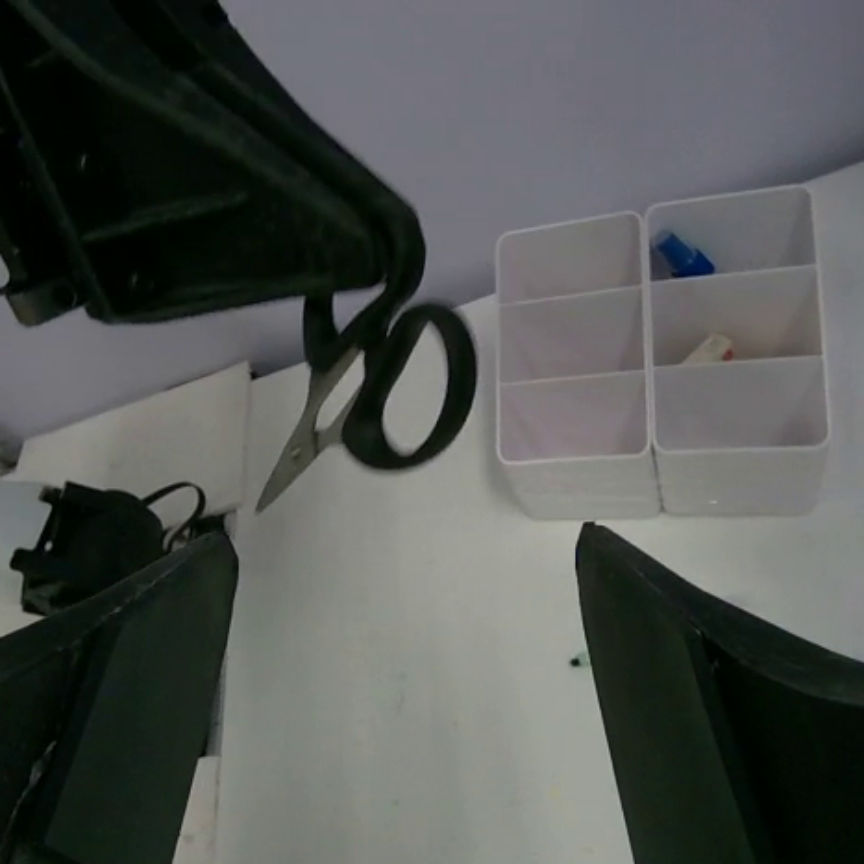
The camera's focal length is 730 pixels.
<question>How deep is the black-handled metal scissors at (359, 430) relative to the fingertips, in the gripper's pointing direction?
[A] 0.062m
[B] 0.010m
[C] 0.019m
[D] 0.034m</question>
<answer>[D] 0.034m</answer>
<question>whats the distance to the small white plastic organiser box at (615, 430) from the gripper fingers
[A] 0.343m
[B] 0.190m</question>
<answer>[A] 0.343m</answer>
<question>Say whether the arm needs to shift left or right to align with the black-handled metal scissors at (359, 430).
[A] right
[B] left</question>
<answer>[B] left</answer>
